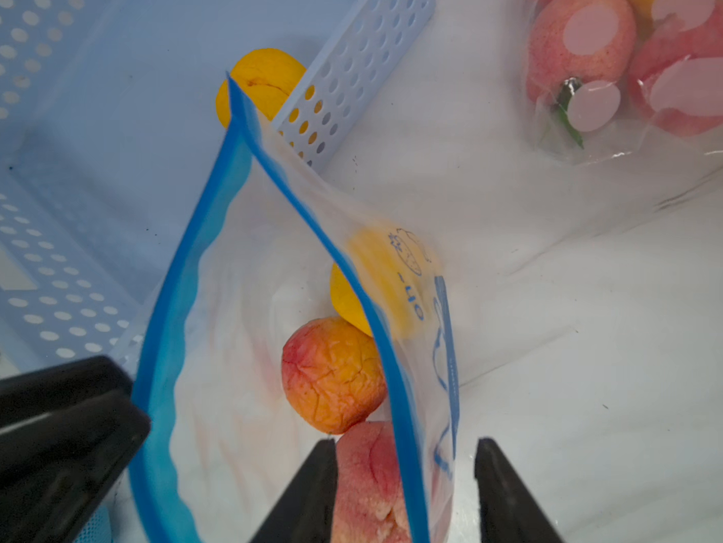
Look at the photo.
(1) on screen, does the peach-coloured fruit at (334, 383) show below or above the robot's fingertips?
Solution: Above
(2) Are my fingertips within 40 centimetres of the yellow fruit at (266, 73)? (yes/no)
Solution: Yes
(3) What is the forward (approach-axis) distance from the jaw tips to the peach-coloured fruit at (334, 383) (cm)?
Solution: ~6.5 centimetres
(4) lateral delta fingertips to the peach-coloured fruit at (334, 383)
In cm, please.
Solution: Left 3.5 centimetres
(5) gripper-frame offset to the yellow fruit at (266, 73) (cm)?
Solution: Left 8.4 centimetres, then up 9.2 centimetres, then forward 17.0 centimetres
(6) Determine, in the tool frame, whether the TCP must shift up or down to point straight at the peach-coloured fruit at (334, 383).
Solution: Down
